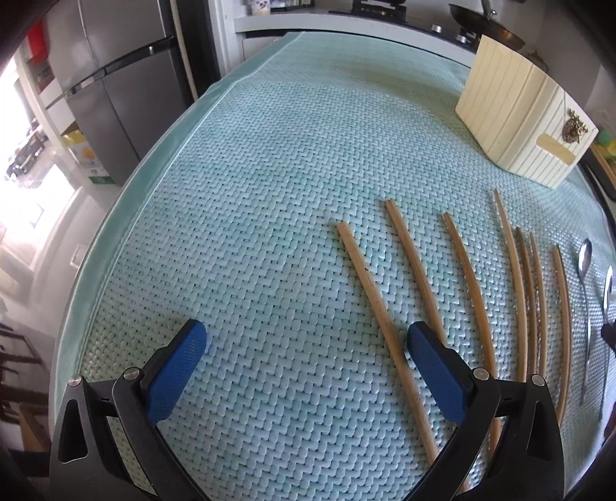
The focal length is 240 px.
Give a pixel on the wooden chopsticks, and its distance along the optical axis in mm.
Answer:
(473,288), 117 mm

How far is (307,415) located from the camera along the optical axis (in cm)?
9.2

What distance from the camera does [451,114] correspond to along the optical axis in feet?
0.714

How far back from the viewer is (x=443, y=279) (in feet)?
0.410

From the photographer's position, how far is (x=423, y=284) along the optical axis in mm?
119

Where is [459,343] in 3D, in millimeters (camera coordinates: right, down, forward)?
(85, 49, 105)

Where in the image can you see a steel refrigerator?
(111, 85)

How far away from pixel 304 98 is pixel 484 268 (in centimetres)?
22.6

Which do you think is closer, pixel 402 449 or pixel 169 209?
pixel 402 449

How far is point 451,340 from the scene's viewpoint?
10.6 centimetres

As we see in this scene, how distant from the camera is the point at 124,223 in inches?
5.47

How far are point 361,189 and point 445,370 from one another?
120 millimetres

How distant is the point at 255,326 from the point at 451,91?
42.5 centimetres

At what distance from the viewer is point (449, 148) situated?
18.2cm

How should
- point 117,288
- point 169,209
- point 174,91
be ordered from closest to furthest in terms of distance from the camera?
point 117,288
point 169,209
point 174,91

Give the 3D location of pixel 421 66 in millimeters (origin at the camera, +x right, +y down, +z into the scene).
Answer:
(224, -363, 310)

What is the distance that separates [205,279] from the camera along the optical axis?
0.122 m

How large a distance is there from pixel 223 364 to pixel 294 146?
0.513 feet

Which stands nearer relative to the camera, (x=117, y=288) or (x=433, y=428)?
(x=433, y=428)
